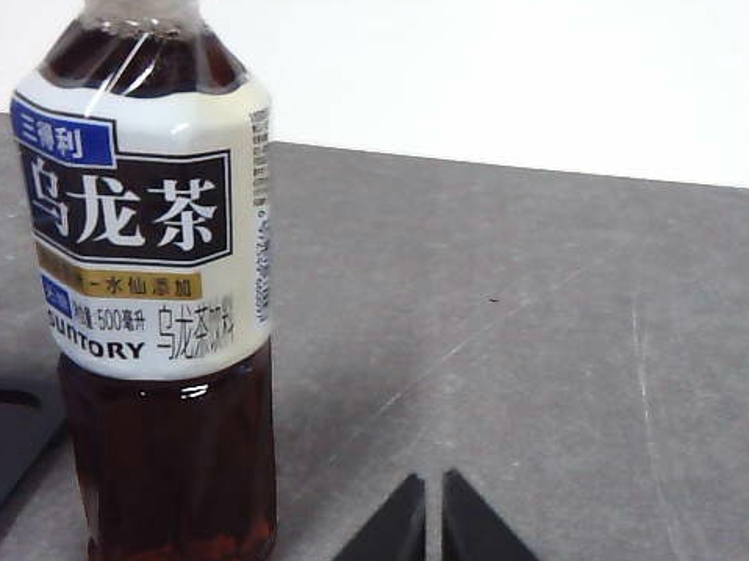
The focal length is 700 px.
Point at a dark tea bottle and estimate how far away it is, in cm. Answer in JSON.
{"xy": [160, 300], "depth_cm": 17.6}
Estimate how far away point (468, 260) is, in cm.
50.5
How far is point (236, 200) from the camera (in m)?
0.176
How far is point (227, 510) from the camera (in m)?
0.225
